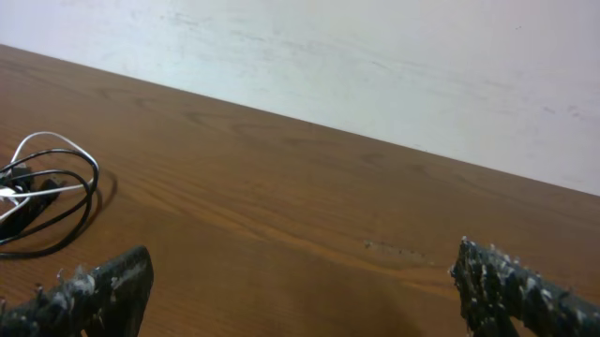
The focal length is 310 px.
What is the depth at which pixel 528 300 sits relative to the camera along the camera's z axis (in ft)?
0.222

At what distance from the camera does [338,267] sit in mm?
311

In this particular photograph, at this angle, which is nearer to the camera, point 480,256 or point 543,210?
point 480,256

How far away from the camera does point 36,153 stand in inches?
15.30

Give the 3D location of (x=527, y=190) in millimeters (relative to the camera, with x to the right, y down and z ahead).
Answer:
(389, 39, 509)

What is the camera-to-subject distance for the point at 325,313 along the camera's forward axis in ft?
0.874

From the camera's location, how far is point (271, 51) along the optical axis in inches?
21.92

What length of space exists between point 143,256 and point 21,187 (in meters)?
0.341

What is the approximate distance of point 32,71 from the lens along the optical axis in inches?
23.81

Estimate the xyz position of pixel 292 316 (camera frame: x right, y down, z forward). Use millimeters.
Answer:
(-4, 128, 258)

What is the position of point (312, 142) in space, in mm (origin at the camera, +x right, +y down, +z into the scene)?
(27, -43, 534)

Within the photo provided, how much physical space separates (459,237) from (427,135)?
22.3cm

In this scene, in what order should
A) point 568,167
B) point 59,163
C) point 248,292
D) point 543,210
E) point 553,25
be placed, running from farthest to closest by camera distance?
point 568,167 → point 543,210 → point 553,25 → point 59,163 → point 248,292

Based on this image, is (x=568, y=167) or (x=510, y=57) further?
(x=568, y=167)

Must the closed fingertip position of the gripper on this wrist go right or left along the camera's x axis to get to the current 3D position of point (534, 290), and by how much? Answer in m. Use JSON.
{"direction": "right", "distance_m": 0.054}

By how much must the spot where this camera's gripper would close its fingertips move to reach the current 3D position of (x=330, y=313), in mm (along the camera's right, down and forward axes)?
(30, 94, 172)

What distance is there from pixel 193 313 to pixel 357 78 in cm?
44.4

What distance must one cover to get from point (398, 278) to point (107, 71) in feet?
2.348

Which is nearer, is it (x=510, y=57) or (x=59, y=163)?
(x=59, y=163)

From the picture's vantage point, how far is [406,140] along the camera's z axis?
563mm

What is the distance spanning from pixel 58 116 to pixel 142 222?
11.75 inches

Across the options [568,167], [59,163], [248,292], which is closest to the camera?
[248,292]

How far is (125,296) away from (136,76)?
2.269 feet

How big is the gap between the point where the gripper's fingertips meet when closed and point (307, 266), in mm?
221

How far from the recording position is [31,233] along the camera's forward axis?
0.937 feet

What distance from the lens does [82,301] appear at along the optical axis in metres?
0.065

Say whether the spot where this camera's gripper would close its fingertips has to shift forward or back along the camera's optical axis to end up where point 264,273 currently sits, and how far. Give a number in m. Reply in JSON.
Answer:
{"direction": "forward", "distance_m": 0.196}
